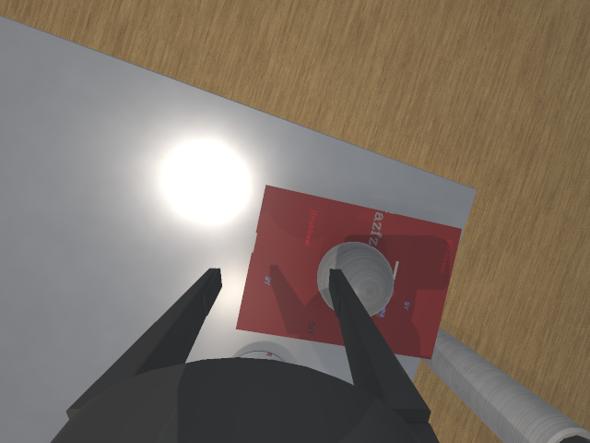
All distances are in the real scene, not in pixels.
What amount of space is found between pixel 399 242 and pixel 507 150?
1.395 metres

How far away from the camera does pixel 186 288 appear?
0.255 meters

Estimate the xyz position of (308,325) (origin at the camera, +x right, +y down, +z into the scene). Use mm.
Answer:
(14, 109, 238)

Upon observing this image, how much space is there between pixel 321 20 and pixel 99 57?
1.148m

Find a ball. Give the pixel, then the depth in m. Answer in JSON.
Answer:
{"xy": [359, 273], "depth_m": 0.174}

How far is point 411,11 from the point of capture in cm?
107.7

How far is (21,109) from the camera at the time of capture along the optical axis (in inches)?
9.06

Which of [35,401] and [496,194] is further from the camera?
[496,194]

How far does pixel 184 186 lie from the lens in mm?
249

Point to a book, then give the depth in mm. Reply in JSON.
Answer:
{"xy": [300, 252], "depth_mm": 233}

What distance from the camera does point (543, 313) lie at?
4.031ft

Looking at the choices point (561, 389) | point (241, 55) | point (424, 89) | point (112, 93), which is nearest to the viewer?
point (112, 93)

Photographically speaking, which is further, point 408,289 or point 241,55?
point 241,55

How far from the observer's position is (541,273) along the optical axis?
1.215 metres

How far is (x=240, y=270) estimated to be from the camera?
0.259m

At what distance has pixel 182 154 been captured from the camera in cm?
24.7

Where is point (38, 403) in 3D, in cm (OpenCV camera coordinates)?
(-27.9, 19.8, 24.6)

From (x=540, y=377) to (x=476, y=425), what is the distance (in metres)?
0.447

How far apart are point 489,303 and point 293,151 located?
1.479 metres
